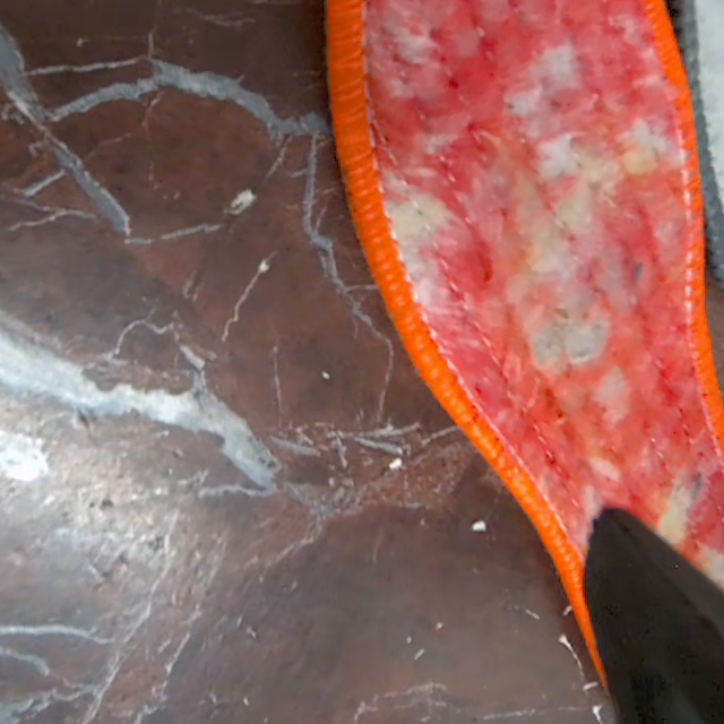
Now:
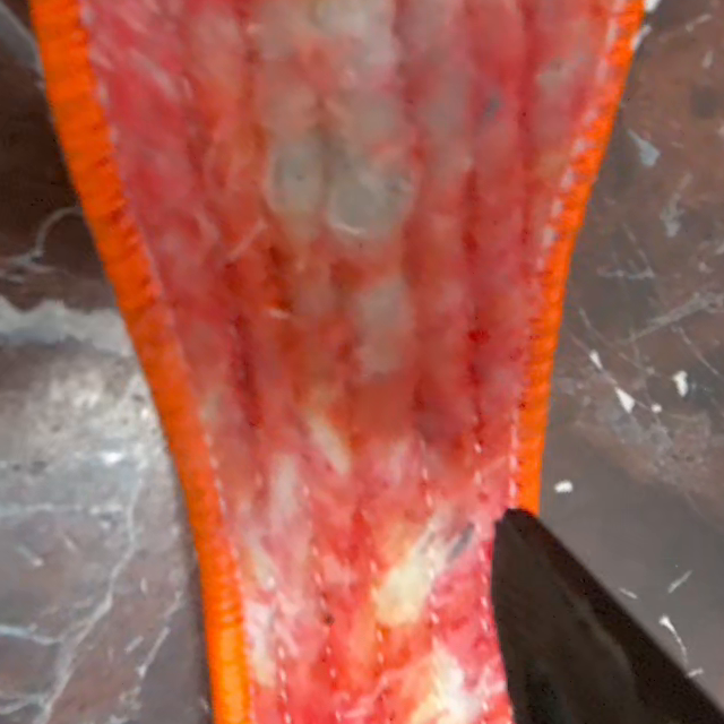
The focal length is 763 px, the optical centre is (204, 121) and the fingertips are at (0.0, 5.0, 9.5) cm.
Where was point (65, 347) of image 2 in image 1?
[130, 417]
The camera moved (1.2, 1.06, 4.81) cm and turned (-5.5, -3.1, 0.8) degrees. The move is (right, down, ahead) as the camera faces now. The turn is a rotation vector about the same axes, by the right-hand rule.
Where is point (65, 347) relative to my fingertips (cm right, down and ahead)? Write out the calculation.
Match in image 1: (130, 417)
Lens distortion: small
Without the rotation = (130, 417) rotated by (5.5, 3.1, -0.8) degrees = (177, 335)
Disparity in x = 177 - 65 = 112 px
Pixels from centre = 177 - 204 = -27 px
Depth = (focal length · move right - pixels from centre · move ahead) / disparity = (763 · 1.2 - (-27) · 4.81) / 112 = (915.6 - (-129.87)) / 112 = 1045.47 / 112 = 9.3 cm
Right of the camera ≈ -1.7 cm
Down from the camera ≈ 2.6 cm
From the fingertips = (right, down, depth) - fingertips = (-1.7, 2.6, 9.3) - (0.0, 5.0, 9.5) = (-1.7, -2.4, -0.2) cm
Would the fingertips close on that exact spot? no
